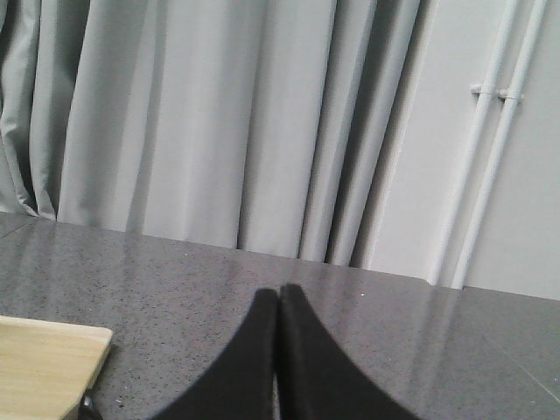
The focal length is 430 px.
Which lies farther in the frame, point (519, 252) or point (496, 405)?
point (519, 252)

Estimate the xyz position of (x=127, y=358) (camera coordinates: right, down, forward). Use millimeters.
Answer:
(-141, 143, 391)

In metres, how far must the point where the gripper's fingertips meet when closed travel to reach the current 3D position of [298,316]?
0.023

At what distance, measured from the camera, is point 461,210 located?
77.3 centimetres

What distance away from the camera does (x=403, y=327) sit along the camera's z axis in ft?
1.893

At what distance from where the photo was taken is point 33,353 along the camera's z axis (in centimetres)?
34.1

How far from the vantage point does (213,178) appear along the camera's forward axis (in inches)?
28.49

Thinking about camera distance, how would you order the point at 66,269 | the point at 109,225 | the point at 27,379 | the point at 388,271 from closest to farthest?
the point at 27,379, the point at 66,269, the point at 109,225, the point at 388,271

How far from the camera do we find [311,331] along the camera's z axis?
90 mm

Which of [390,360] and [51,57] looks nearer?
[390,360]

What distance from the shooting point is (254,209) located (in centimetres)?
76.0

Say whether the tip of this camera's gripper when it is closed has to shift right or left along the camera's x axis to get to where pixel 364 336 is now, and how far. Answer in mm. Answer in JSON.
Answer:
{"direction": "right", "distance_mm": 99}

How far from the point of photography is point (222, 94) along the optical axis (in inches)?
27.23

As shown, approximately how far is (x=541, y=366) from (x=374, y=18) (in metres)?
0.562

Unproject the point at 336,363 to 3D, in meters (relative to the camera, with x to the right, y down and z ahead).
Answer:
(0.010, 0.030, 0.078)

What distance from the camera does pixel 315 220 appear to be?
2.499 feet

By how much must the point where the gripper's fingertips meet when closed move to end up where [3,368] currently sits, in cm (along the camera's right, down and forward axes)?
(-20.7, 9.2, 20.0)

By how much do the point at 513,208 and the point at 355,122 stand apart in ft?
1.088

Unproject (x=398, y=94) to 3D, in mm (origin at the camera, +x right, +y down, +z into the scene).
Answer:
(200, -183, 745)

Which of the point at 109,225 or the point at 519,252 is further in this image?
the point at 519,252

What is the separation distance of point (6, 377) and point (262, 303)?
30.1 centimetres

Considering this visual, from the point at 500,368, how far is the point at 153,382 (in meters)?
0.401

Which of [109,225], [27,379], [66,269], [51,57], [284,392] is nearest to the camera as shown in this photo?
[284,392]

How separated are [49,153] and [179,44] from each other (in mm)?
269

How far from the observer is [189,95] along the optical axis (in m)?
0.705

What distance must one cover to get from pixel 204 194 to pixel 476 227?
0.486m

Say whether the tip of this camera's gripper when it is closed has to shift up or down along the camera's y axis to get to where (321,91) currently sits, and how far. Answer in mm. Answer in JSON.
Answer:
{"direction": "up", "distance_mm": 213}
